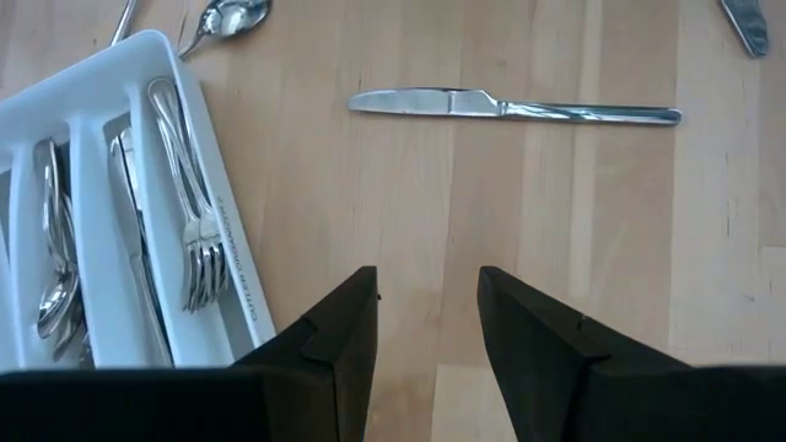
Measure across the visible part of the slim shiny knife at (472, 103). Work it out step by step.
True span ~ 22.7 cm
Opposite edges: (352, 98), (680, 113)
Apparent span = sqrt((680 - 352)**2 + (113 - 98)**2) = 328 px
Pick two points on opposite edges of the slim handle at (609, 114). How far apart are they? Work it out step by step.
True span ~ 11.5 cm
Opposite edges: (501, 110), (680, 117)
Apparent span = sqrt((680 - 501)**2 + (117 - 110)**2) = 179 px
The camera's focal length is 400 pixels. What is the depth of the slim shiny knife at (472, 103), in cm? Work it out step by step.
Depth = focal length * true span / apparent span = 400 * 22.7 / 328 = 27.7 cm
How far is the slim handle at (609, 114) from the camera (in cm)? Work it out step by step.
Depth = focal length * true span / apparent span = 400 * 11.5 / 179 = 25.7 cm
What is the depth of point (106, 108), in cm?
33.3
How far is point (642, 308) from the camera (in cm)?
25.4
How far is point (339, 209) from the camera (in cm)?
29.9
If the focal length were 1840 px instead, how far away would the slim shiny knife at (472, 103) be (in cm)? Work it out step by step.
Depth = focal length * true span / apparent span = 1840 * 22.7 / 328 = 127.3 cm
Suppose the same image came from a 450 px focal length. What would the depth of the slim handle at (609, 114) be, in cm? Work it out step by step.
Depth = focal length * true span / apparent span = 450 * 11.5 / 179 = 28.9 cm
